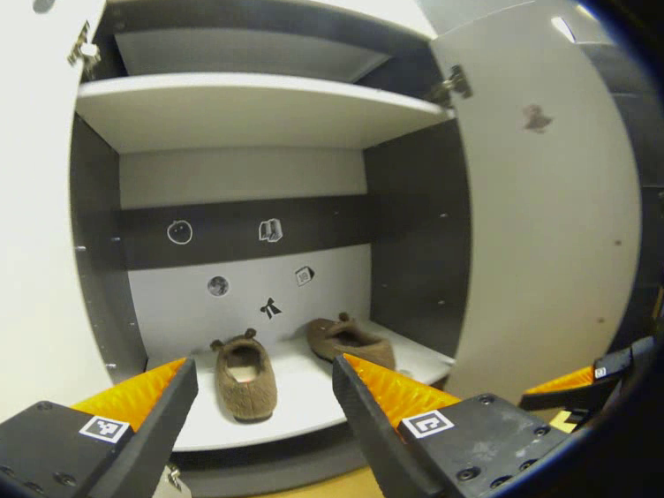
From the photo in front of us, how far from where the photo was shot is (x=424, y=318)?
491mm

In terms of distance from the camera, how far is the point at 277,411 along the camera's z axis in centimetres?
32.7

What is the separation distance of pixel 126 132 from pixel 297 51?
0.326 m

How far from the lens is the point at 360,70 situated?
47.3cm

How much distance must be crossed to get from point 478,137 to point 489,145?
0.023 metres

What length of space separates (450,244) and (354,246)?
223 mm

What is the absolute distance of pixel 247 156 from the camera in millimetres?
465

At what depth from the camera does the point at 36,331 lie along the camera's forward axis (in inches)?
3.32

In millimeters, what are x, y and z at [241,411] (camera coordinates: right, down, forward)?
(-99, 240, 295)

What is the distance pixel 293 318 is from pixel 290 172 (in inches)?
12.68

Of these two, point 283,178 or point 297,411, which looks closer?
point 297,411

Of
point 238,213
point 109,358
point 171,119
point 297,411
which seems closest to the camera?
point 109,358

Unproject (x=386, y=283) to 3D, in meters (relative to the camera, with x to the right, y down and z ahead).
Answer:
(0.116, 0.083, 0.585)

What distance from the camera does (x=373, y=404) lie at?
0.329ft

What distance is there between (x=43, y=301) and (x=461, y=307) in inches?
19.29

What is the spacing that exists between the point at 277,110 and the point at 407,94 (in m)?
0.259

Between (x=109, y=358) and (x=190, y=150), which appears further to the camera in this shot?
(x=190, y=150)

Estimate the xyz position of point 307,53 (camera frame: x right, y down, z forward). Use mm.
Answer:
(-17, -387, 387)

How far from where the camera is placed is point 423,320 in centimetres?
49.3

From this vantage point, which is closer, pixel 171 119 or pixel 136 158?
pixel 171 119

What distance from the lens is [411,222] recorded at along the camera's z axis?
49.7 centimetres

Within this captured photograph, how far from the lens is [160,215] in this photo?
1.318 ft

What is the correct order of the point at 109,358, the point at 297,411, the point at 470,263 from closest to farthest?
the point at 109,358 < the point at 297,411 < the point at 470,263
